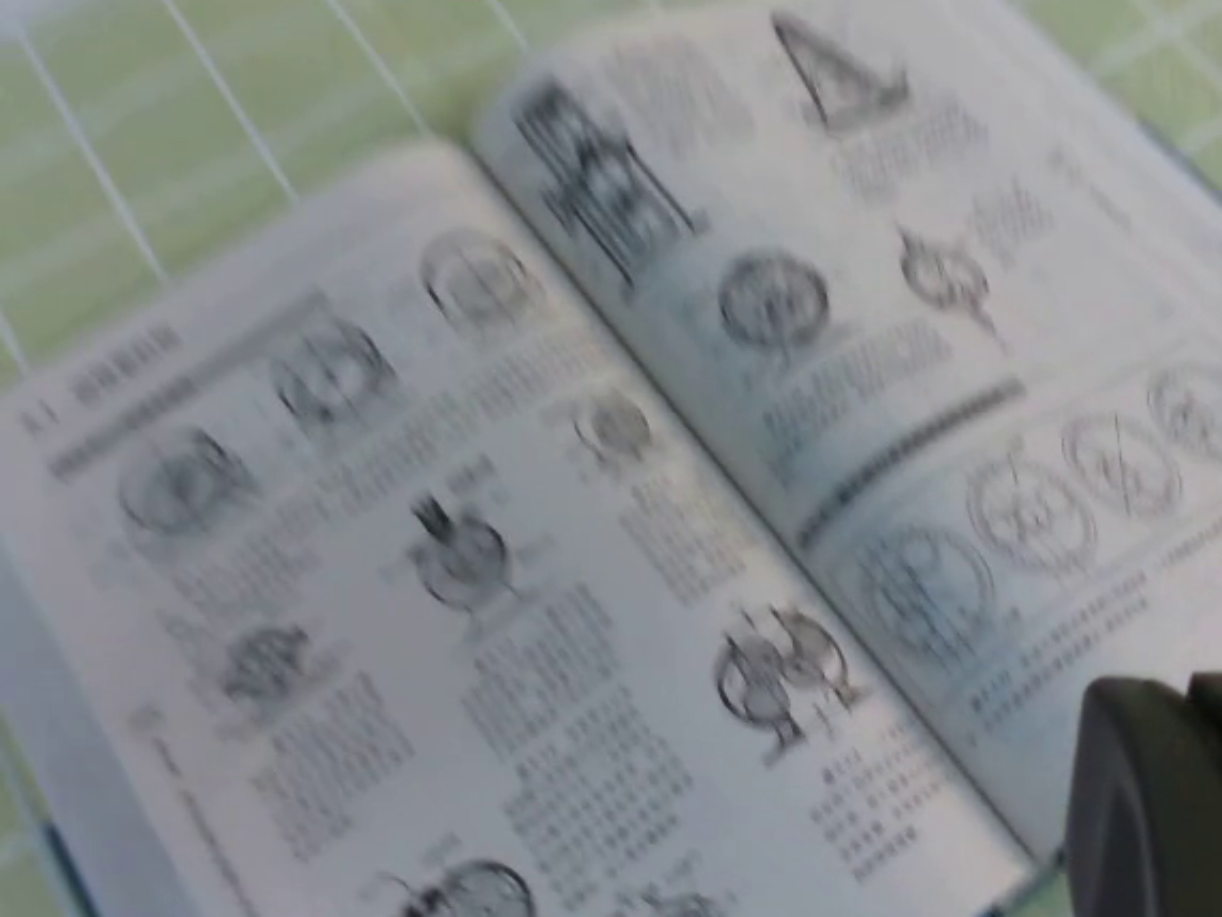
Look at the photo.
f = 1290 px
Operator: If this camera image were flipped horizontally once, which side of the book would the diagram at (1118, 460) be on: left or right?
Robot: left
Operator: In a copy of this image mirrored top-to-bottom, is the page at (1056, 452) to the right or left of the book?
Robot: right
